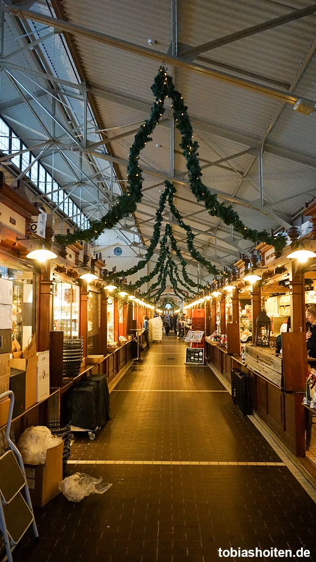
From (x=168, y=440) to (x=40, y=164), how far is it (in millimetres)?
11210

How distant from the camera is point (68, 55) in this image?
5.80m

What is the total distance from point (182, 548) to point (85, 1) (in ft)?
20.0

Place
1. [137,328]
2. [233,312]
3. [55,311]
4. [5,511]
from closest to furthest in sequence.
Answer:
1. [5,511]
2. [55,311]
3. [233,312]
4. [137,328]

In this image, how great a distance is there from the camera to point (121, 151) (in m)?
9.69

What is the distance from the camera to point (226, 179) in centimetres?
866

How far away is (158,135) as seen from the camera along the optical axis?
7.75 meters

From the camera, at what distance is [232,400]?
760 cm

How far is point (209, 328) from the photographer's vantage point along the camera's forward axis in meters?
16.1

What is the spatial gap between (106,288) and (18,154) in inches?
153

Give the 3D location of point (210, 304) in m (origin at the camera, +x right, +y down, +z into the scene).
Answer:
(2.31, 1.01, 15.35)

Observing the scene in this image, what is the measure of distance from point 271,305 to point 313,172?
594 centimetres

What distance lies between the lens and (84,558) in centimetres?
272

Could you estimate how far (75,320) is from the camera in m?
7.45

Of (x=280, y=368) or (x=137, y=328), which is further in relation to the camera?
(x=137, y=328)

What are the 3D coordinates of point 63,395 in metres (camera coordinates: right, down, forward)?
(-1.44, 1.75, 5.38)

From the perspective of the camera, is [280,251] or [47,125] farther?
[47,125]

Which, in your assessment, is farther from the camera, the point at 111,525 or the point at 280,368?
the point at 280,368

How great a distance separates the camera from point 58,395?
183 inches

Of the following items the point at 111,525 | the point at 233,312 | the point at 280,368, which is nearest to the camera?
the point at 111,525

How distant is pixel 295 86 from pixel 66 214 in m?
13.0

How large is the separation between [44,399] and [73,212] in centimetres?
1542

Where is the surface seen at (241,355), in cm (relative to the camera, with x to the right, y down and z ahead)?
(189, 167, 791)
